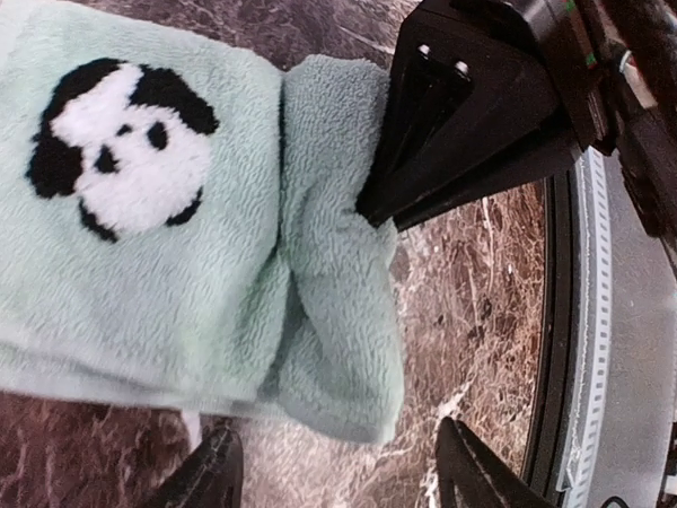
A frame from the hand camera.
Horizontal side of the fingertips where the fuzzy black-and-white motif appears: left
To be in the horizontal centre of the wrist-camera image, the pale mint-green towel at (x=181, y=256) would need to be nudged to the right.
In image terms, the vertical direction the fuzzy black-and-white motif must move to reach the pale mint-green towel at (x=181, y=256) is down.
